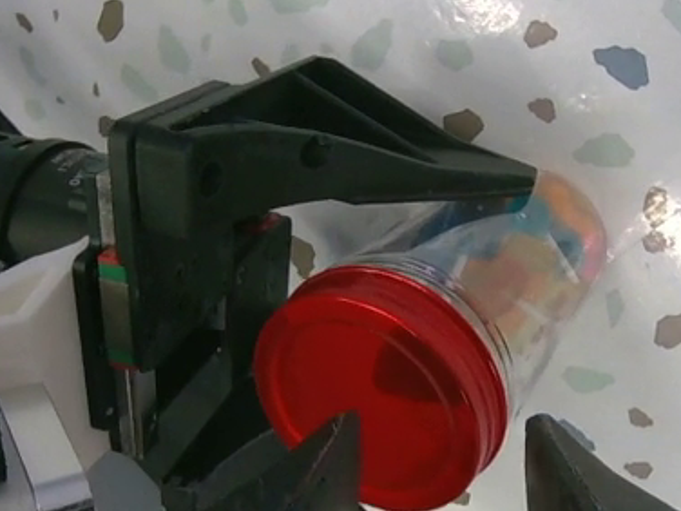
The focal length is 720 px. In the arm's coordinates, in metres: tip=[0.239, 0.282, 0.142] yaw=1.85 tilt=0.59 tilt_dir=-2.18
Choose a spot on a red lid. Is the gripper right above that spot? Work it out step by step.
Red lid: pixel (366, 339)
Going straight down, the gripper lands at: (453, 410)
Offset right in the image ~ -0.020 m
Offset up in the image ~ 0.013 m
Image right, in the arm's axes = (cos(yaw), sin(yaw)) = (cos(1.85), sin(1.85)) = (-0.276, 0.961)
Image up, in the arm's axes = (-sin(yaw), cos(yaw)) = (-0.961, -0.276)
Move = offset right * image right + offset up * image up = -0.020 * (-0.276, 0.961) + 0.013 * (-0.961, -0.276) = (-0.007, -0.023) m
Goal = tip + move = (0.239, 0.282) + (-0.007, -0.023) = (0.232, 0.259) m
Length of the move = sqrt((-0.007)**2 + (-0.023)**2) = 0.024 m
Lined up (within 0.02 m)? 0.024 >= 0.02, so no
